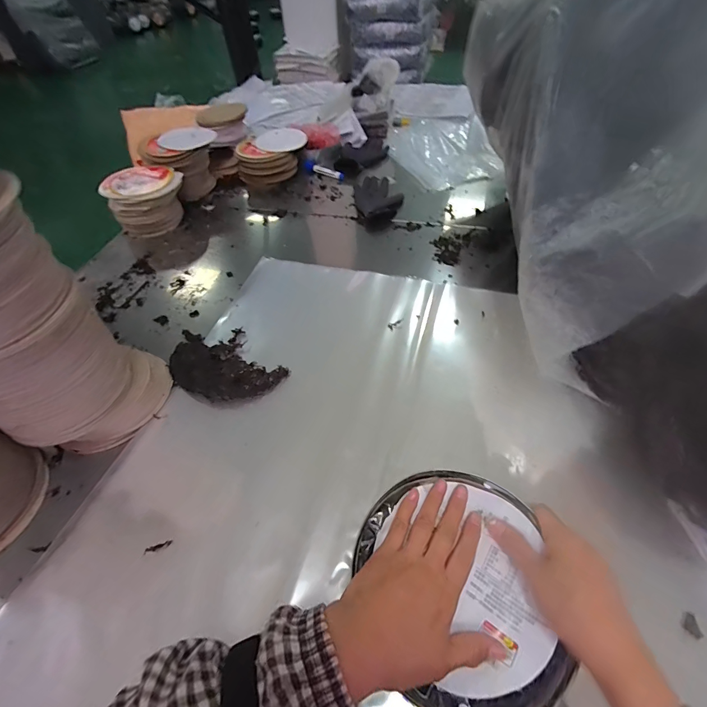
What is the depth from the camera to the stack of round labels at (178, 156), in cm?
90.9
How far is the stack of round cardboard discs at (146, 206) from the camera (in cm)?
84.1
